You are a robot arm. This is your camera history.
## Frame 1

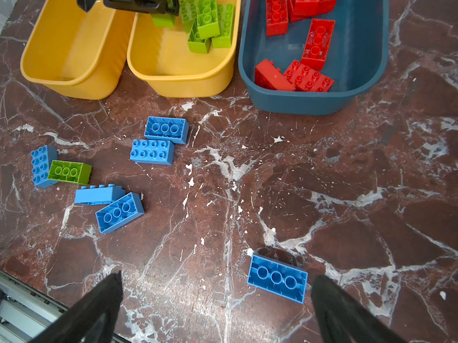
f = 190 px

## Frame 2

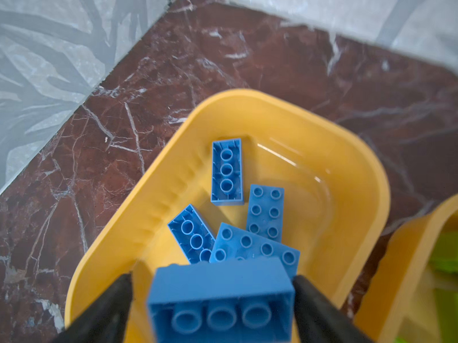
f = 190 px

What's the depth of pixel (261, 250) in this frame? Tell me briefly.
Somewhere near 0.155 m.
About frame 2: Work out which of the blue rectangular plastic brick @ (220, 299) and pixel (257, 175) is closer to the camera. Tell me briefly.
Should be the blue rectangular plastic brick @ (220, 299).
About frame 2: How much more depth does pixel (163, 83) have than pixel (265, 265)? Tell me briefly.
0.207 m more distance.
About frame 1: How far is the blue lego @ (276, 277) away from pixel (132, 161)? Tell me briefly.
The distance is about 0.270 m.
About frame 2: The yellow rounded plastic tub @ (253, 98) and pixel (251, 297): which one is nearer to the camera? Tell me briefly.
Pixel (251, 297) is nearer the lens.
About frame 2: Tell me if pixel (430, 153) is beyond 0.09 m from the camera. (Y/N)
Y
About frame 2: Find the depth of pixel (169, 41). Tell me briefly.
0.319 m from the camera.
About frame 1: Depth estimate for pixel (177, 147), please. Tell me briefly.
Close to 0.309 m.
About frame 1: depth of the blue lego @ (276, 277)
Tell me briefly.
It's roughly 0.238 m from the lens.
